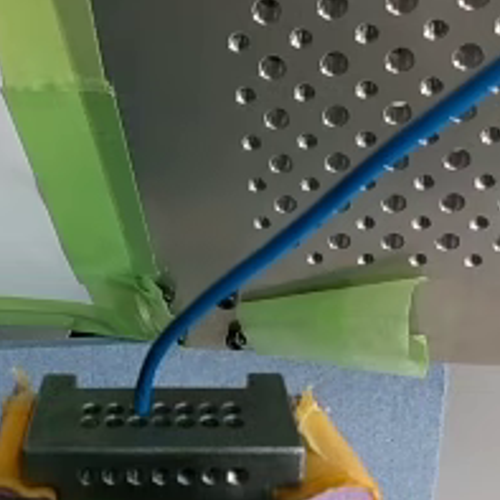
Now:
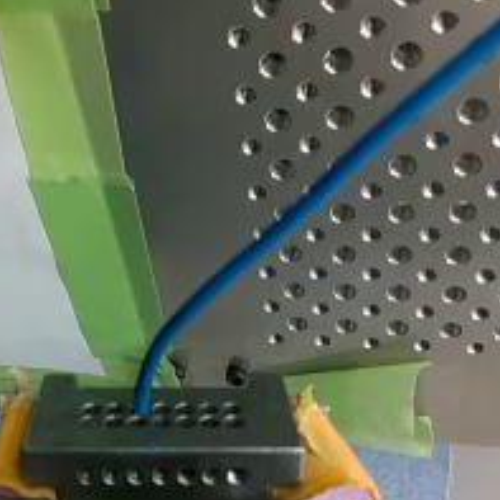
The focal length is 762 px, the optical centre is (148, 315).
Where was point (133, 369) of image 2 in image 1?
[120, 295]
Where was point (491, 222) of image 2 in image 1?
[493, 122]
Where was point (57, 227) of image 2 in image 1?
[35, 142]
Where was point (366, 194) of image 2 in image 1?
[361, 94]
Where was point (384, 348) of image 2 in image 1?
[379, 264]
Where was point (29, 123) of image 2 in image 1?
[0, 24]
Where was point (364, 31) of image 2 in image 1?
out of view
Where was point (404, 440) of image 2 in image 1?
[399, 359]
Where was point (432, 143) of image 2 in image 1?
[431, 34]
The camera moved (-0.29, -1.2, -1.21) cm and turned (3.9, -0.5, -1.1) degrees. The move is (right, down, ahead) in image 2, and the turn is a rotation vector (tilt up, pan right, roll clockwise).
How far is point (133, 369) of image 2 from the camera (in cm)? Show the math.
In image 1: (120, 295)
Lens distortion: small
Without the rotation = (120, 295) rotated by (-3.9, 0.5, 1.1) degrees = (127, 346)
Shift in y = 346 - 369 = -23 px
Pixels from centre = 346 - 315 = 31 px
Depth = (focal length · move down - pixels from centre · move ahead) / shift = (762 · (-1.2) - 31 · (-1.21)) / (-23) = (-914.4 - (-37.51)) / (-23) = -876.89 / (-23) = 38.1 cm
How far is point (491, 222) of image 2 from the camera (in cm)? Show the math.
In image 1: (493, 122)
Lens distortion: small
Without the rotation = (493, 122) rotated by (-3.9, 0.5, 1.1) degrees = (499, 182)
Shift in y = 182 - 222 = -40 px
Pixels from centre = 182 - 315 = -133 px
Depth = (focal length · move down - pixels from centre · move ahead) / shift = (762 · (-1.2) - (-133) · (-1.21)) / (-40) = (-914.4 - 160.93) / (-40) = -1075.33 / (-40) = 26.9 cm
